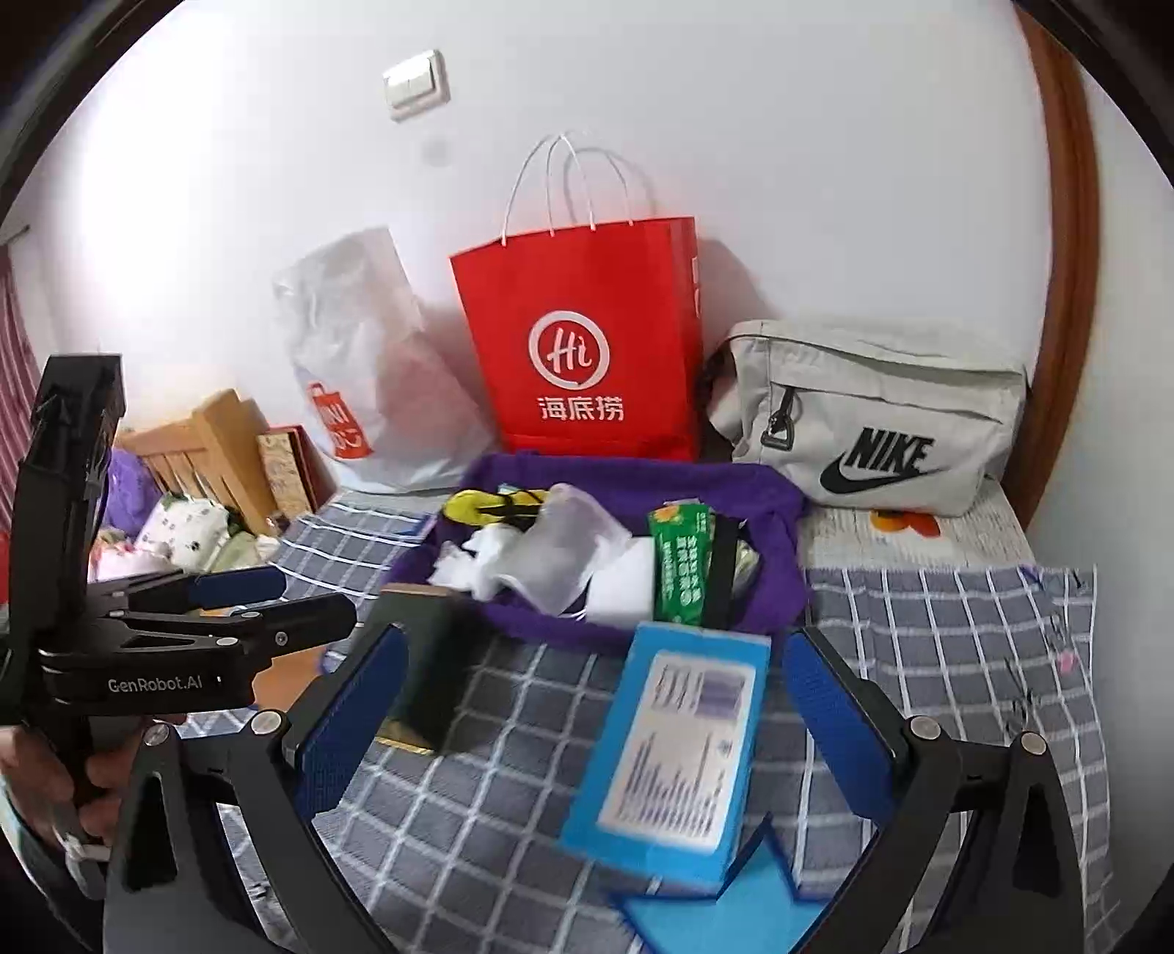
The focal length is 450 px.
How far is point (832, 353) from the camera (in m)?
0.365
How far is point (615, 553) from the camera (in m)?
0.377
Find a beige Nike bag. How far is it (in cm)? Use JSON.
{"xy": [874, 415], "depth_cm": 36.1}
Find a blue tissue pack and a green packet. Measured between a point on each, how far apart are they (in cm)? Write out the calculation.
Blue tissue pack: pixel (658, 803), depth ≈ 19.5 cm
Green packet: pixel (682, 525), depth ≈ 37.9 cm
Offset in the image plane ≈ 14.2 cm
Depth offset = 37.9 - 19.5 = 18.4 cm
Distance = √(offset in the image plane² + depth offset²) = √(14.2² + 18.4²) = 23.2 cm
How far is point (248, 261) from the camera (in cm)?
56.7
